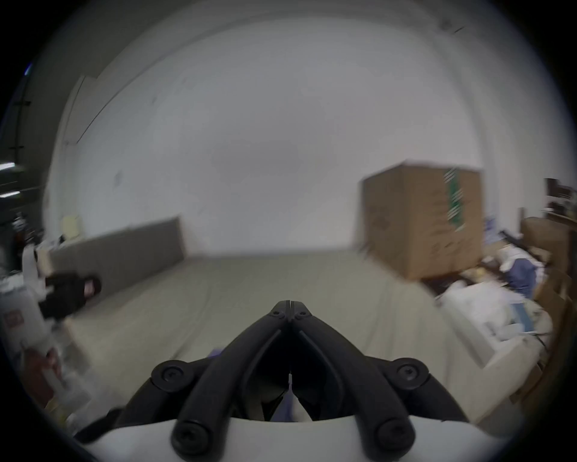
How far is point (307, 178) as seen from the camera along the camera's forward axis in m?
1.168

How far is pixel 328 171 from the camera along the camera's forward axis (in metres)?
1.139

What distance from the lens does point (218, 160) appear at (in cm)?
122.2

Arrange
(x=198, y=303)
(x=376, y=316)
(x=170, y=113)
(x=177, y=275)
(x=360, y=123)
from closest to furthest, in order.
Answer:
(x=376, y=316) → (x=198, y=303) → (x=177, y=275) → (x=360, y=123) → (x=170, y=113)

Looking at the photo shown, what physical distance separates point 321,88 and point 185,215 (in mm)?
1567

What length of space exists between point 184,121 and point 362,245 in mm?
1891

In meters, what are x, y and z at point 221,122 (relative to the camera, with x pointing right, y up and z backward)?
(-0.552, 0.902, -1.162)

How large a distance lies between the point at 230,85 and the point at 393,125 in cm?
140.4

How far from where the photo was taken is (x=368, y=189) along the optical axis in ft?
3.383

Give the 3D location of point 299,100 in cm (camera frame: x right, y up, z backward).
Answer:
(8.4, 100.9, -106.4)

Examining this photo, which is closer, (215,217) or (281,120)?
(281,120)

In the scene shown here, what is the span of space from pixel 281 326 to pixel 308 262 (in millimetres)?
925

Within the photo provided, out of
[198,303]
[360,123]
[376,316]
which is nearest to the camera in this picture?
[376,316]

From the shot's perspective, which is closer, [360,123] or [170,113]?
[360,123]

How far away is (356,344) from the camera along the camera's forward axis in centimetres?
34.7

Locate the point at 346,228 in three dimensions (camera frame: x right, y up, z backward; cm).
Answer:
(42.3, 2.1, -119.3)

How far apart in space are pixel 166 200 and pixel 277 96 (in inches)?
52.84

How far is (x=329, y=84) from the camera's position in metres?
1.007

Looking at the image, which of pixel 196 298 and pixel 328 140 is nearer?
pixel 196 298

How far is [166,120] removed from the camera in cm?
120.8

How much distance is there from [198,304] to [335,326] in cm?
53.3

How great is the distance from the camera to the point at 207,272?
97.0 centimetres

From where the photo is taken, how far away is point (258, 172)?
1.204m
